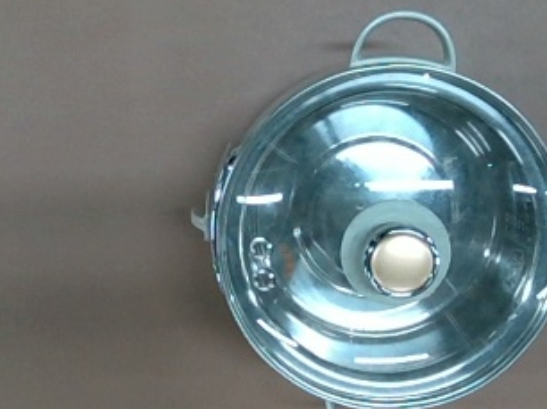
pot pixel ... (395, 256)
